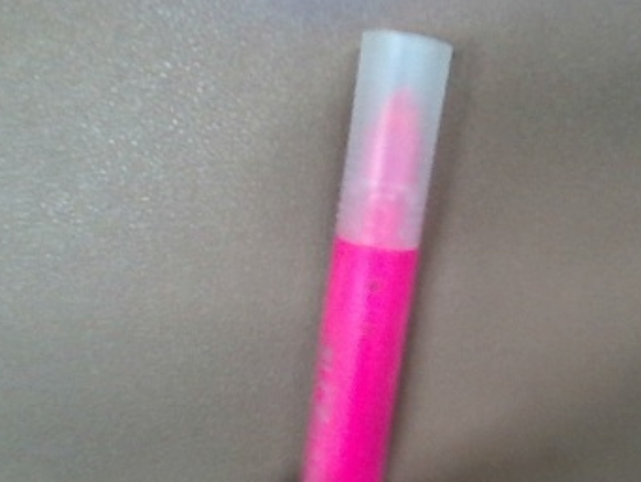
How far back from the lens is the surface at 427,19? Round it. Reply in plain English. Relative to the camera, the surface at 427,19 sits at a depth of 13 centimetres.
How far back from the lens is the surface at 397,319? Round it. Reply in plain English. Relative to the camera, the surface at 397,319 sits at a depth of 13 centimetres.
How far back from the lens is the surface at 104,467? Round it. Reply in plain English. Relative to the camera, the surface at 104,467 sits at a depth of 16 centimetres.
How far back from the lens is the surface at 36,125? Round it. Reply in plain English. Relative to the camera, the surface at 36,125 sits at a depth of 15 centimetres.
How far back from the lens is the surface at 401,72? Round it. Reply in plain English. Relative to the camera, the surface at 401,72 sits at a depth of 13 centimetres.
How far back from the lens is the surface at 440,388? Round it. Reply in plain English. Relative to the camera, the surface at 440,388 sits at a depth of 14 centimetres.
